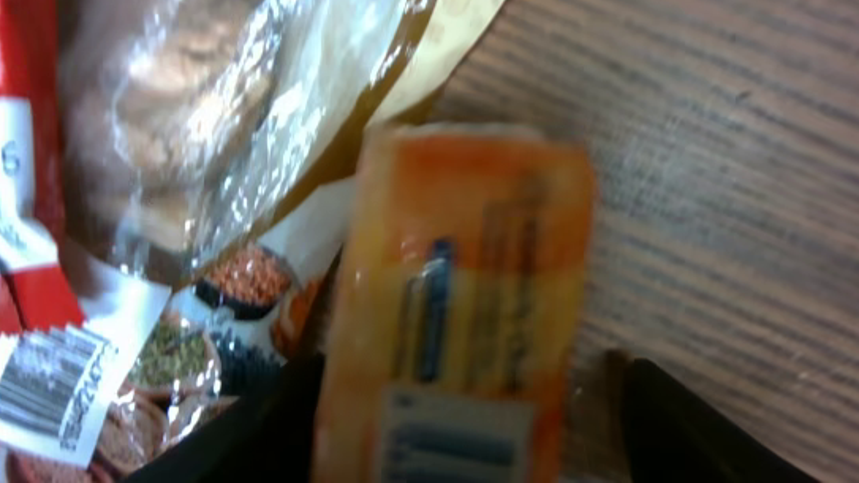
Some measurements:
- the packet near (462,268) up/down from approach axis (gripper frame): 4 cm up
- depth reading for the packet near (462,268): 6 cm
